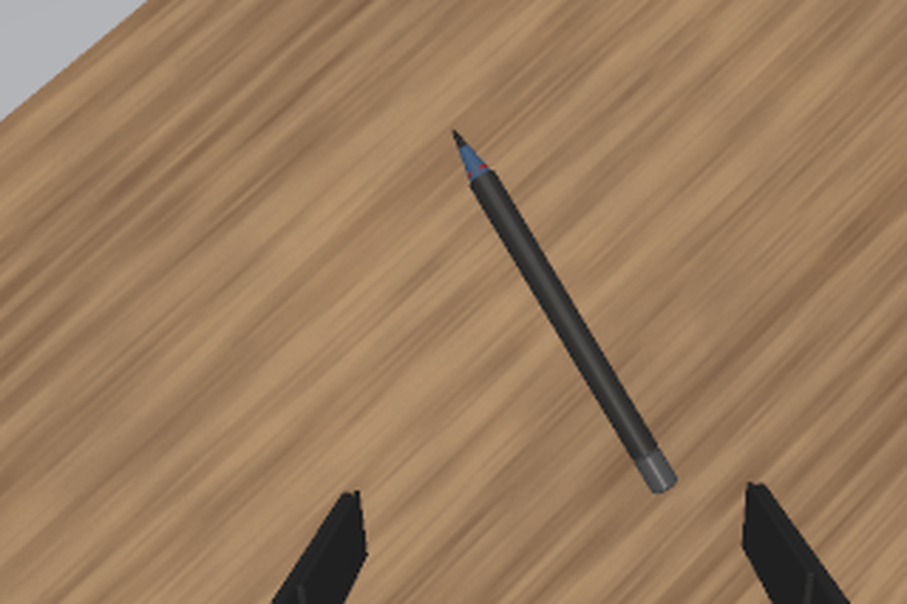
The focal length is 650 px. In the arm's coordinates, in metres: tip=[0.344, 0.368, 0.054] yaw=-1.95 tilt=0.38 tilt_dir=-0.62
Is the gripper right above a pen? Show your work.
Pen: pixel (568, 321)
Spot straight below the gripper: (543, 503)
Gap right in the picture: about 0.007 m
Gap up in the picture: about 0.051 m
Picture right, in the arm's axes = (cos(yaw), sin(yaw)) = (cos(-1.95), sin(-1.95)) = (-0.370, -0.929)
Picture up, in the arm's axes = (-sin(yaw), cos(yaw)) = (0.929, -0.370)
Move = gap right * picture right + gap up * picture up = 0.007 * (-0.370, -0.929) + 0.051 * (0.929, -0.370) = (0.045, -0.025) m
New position = tip + move = (0.344, 0.368) + (0.045, -0.025) = (0.389, 0.343) m
Distance to move = sqrt(0.045^2 + (-0.025)^2) = 0.051 m
Lined up (within 0.02 m)? 0.051 >= 0.02, so no
